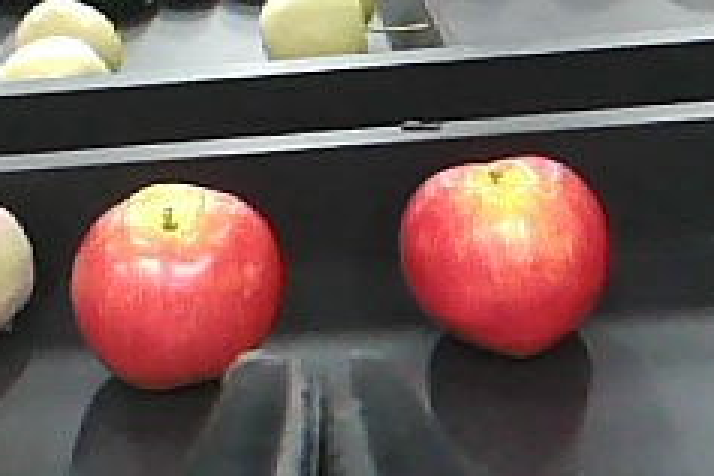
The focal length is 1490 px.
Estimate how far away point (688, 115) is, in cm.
79.4
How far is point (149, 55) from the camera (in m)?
1.17
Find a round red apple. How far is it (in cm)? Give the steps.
Location: (182, 269)
Endpoints: (94, 347), (260, 217)
Span in the image = √((260 − 94)² + (347 − 217)²) = 211 px
Real span ≈ 9.7 cm
Distance = focal length × real span ÷ span in the image = 1490 × 9.7 ÷ 211 = 68.5 cm
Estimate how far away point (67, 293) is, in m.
0.81
